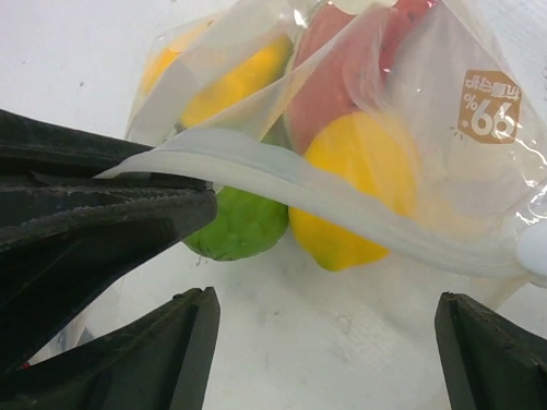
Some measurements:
Identify whether the green bumpy fruit at [247, 228] is left or right of the gripper in the image. Answer: Left, judging by the image.
how far do the fingers have to go forward to get to the green bumpy fruit at [247, 228] Answer: The green bumpy fruit at [247, 228]: 8.0 centimeters.
